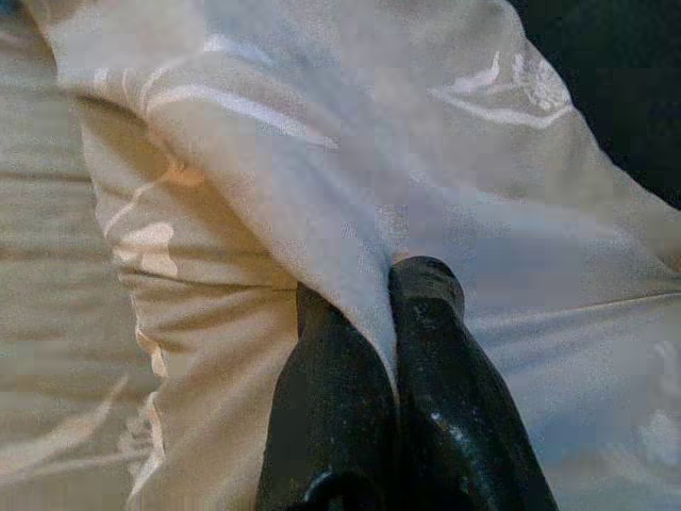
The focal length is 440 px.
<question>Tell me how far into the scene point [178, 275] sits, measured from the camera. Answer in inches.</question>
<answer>It's roughly 4.6 in from the lens.</answer>
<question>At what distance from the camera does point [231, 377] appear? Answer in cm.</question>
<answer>Around 10.6 cm.</answer>
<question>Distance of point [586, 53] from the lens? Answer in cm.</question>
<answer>The depth is 38.4 cm.</answer>
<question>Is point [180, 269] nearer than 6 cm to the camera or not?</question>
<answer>No</answer>
